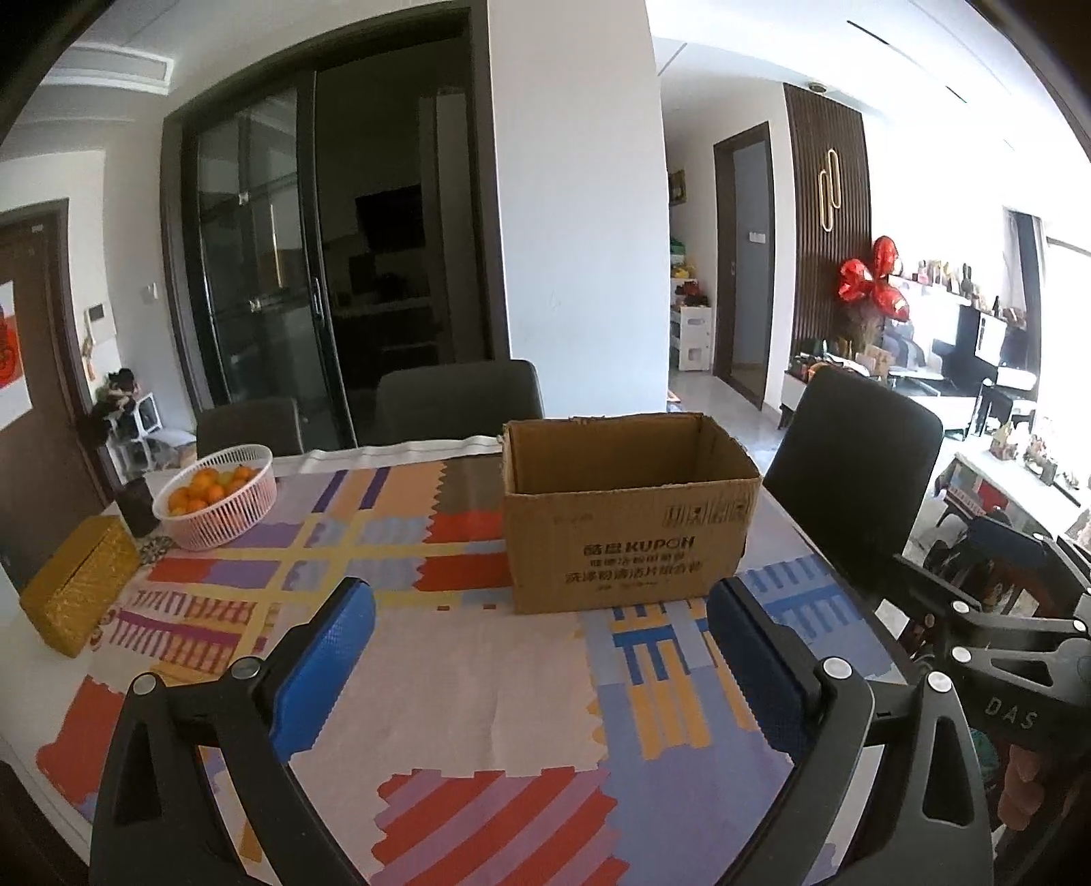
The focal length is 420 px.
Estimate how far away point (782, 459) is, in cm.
86.5
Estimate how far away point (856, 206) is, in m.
1.71
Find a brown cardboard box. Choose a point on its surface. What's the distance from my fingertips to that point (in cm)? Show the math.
Where the fingertips would meet: pixel (539, 573), depth ≈ 13.1 cm
Brown cardboard box: pixel (634, 509), depth ≈ 34.2 cm
Forward = object depth - fingertip depth = 34.2 - 13.1 = 21.1 cm
Right of the fingertips ≈ 7.9 cm
Down from the fingertips ≈ 0.3 cm
Distance = √(forward² + right² + down²) = √(21.1² + 7.9² + 0.3²) = 22.5 cm
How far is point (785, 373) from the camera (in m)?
2.27
